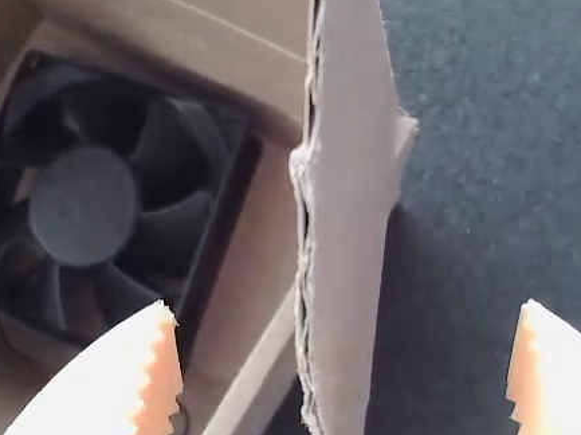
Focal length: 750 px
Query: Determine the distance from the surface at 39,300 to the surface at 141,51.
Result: My estimate is 9.6 cm.
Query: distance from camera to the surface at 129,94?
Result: The camera is 24.7 cm from the surface at 129,94.
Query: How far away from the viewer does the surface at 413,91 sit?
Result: 26.9 cm from the camera.
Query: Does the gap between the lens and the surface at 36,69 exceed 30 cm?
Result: no
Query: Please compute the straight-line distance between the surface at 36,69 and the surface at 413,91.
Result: Estimated: 13.9 cm.
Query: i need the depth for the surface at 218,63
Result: Looks like 22.8 cm.
